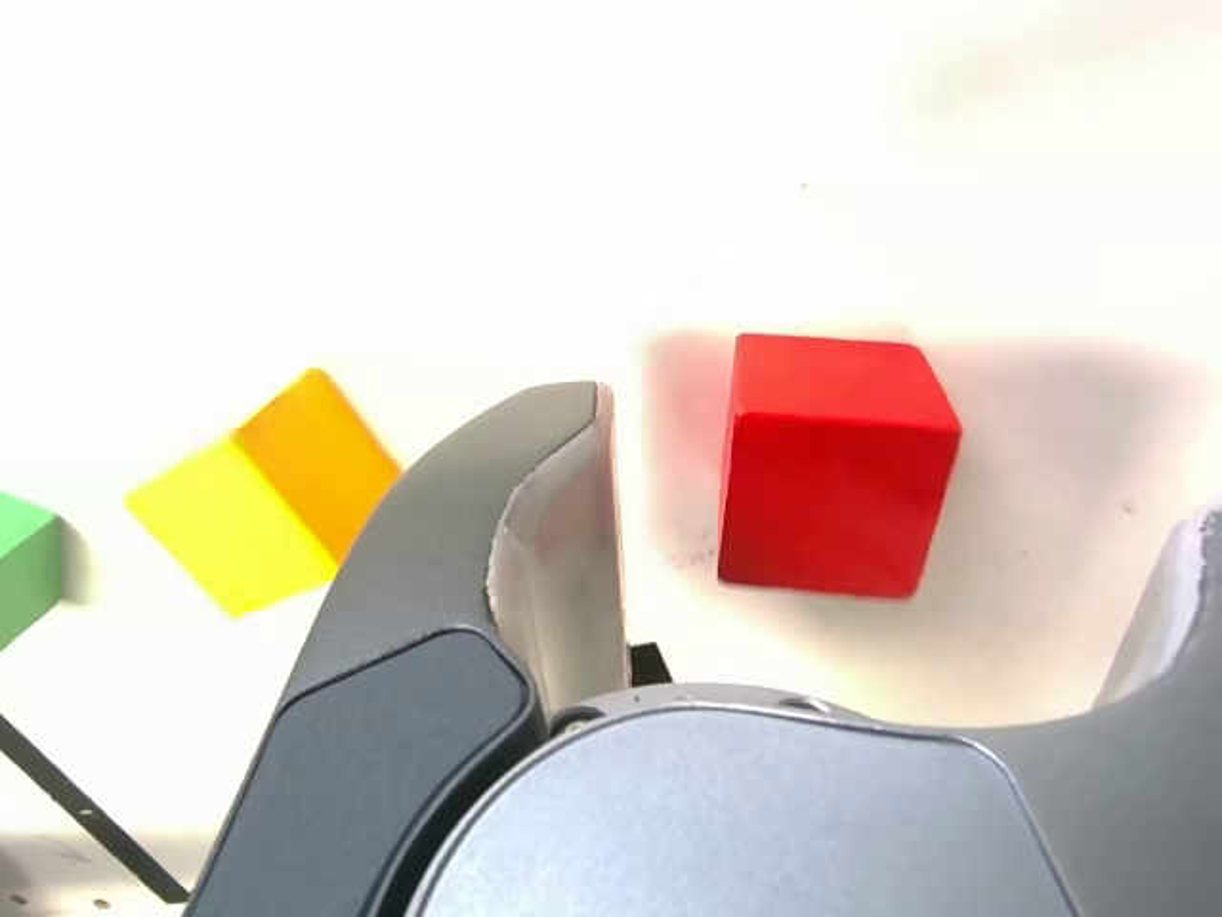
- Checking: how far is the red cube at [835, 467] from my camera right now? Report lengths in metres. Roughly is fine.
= 0.14
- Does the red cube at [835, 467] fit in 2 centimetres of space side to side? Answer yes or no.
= no
